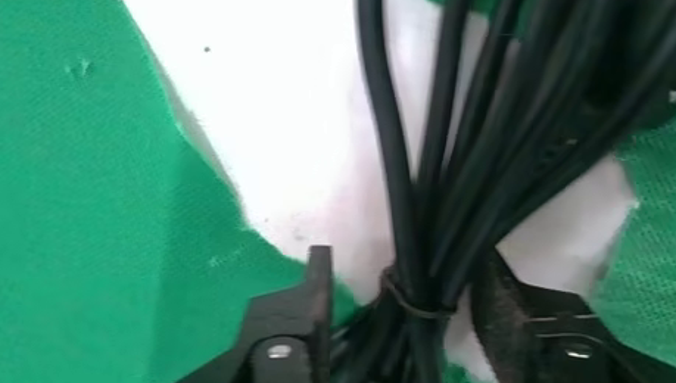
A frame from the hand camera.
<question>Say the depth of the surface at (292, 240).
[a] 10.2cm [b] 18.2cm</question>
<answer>[b]</answer>
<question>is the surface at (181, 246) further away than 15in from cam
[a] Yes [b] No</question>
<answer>[b]</answer>
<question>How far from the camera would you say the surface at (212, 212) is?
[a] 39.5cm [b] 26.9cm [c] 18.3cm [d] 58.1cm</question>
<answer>[c]</answer>
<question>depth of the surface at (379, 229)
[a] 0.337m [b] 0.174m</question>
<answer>[b]</answer>
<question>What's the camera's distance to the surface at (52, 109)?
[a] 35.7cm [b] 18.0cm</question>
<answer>[b]</answer>
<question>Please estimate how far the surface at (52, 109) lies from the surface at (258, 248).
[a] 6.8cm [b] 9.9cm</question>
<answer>[a]</answer>
